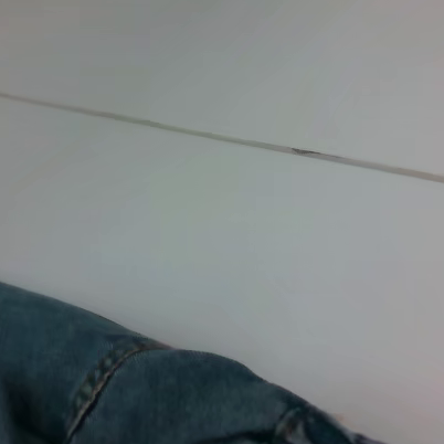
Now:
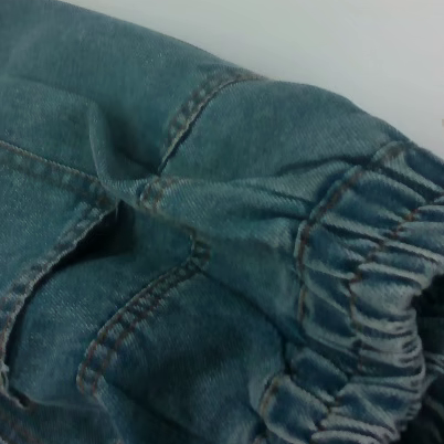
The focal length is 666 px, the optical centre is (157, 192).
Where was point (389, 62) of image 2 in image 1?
[296, 342]
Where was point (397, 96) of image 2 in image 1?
[305, 377]
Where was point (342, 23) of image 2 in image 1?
[253, 302]
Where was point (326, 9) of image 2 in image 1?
[238, 287]
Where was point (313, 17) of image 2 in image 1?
[226, 294]
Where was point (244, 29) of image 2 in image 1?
[162, 300]
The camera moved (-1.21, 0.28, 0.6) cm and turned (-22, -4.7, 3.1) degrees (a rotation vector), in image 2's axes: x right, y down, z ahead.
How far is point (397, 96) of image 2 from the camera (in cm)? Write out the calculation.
Same point in image 1: (305, 377)
Lens distortion: small
With the camera's turn undone = (305, 377) rotated by (22, 4.7, -3.1) degrees = (362, 108)
Parallax in x = 362 - 397 = -35 px
Pixels from centre = 362 - 157 = 205 px
Depth = (focal length × move right - pixels from centre × move ahead) / parallax = (666 × (-1.21) - 205 × 0.6) / (-35) = (-805.86 - 123) / (-35) = -928.86 / (-35) = 26.5 cm
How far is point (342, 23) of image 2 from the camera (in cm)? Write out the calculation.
Same point in image 1: (253, 302)
Lens distortion: small
With the camera's turn undone = (253, 302) rotated by (22, 4.7, -3.1) degrees = (311, 35)
Parallax in x = 311 - 342 = -31 px
Pixels from centre = 311 - 157 = 154 px
Depth = (focal length × move right - pixels from centre × move ahead) / parallax = (666 × (-1.21) - 154 × 0.6) / (-31) = (-805.86 - 92.4) / (-31) = -898.26 / (-31) = 29.0 cm
